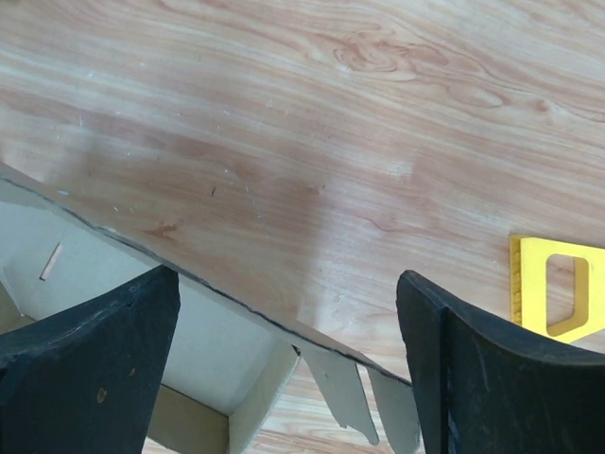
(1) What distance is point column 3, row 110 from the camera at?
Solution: 27.2 cm
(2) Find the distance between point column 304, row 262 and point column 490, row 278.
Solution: 14.7 cm
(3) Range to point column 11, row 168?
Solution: 27.7 cm
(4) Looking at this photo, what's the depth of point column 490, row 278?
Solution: 31.7 cm
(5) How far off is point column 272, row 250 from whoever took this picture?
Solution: 30.1 cm
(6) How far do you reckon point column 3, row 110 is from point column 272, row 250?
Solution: 20.7 cm
